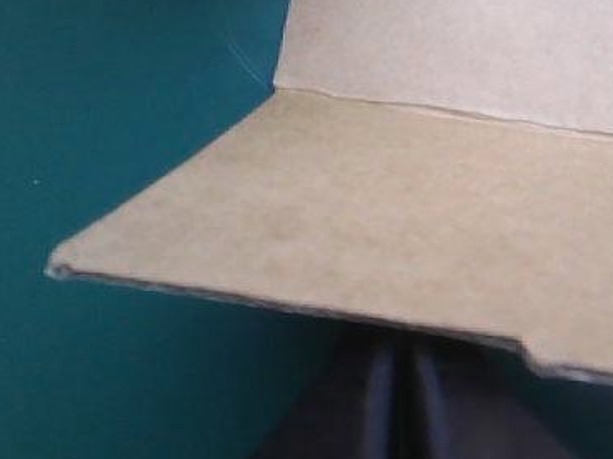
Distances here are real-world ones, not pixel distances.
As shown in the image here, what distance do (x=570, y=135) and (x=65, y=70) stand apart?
0.120 m

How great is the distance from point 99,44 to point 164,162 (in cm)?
3.3

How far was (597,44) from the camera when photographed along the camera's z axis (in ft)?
0.576

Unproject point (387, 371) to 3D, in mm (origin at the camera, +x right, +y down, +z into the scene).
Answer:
(9, 16, 96)

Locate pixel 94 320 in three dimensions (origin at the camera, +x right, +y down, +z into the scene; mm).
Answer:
(-49, 20, 202)

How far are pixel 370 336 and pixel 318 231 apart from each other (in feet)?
0.062

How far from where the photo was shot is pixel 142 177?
0.199m

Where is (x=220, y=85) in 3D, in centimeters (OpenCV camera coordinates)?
(-2.0, -3.4, 19.5)

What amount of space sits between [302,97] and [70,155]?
57mm

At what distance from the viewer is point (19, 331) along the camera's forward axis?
206 mm

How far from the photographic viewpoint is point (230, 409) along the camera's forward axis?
7.68 inches

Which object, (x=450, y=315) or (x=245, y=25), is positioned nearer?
(x=450, y=315)

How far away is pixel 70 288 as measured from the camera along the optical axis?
0.203 meters

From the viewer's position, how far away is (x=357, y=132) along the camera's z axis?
0.164m

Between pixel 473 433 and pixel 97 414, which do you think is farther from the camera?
pixel 97 414

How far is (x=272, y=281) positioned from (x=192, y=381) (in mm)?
103

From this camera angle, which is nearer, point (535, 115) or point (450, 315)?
point (450, 315)

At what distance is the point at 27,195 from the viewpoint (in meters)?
0.206

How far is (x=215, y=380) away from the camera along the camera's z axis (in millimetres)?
196

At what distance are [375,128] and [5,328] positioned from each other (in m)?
0.102

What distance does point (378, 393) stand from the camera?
0.091 meters
